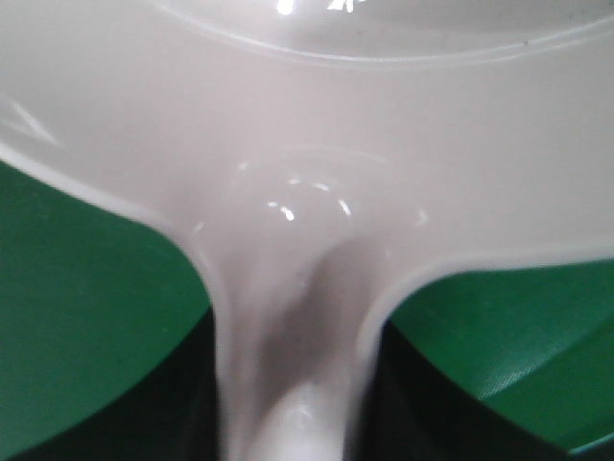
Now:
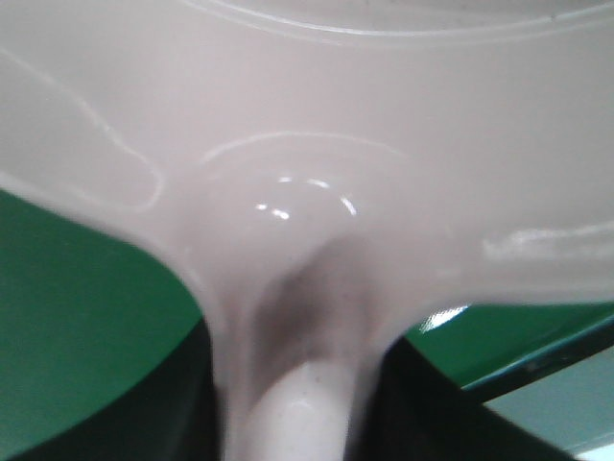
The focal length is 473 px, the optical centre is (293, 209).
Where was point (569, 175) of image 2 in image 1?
out of view
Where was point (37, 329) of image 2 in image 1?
[107, 353]
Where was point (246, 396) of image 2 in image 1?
on the gripper
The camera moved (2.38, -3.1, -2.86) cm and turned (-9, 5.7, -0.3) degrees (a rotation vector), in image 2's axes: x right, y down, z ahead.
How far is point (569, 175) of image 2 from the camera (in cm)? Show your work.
Match in image 1: out of view, so can't triangulate
Depth by eye ≈ 11.3 cm
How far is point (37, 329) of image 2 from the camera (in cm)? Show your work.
Match in image 1: (107, 353)
Lens distortion: small
Without the rotation = (107, 353) rotated by (9, -5.7, 0.3) degrees = (57, 278)
Disparity in y = 278 - 329 = -51 px
Pixels from centre = 278 - 209 = 69 px
Depth = (focal length × move down - pixels from centre × move ahead) / disparity = (473 × (-3.1) - 69 × (-2.86)) / (-51) = (-1466.3 - (-197.34)) / (-51) = -1268.96 / (-51) = 24.9 cm
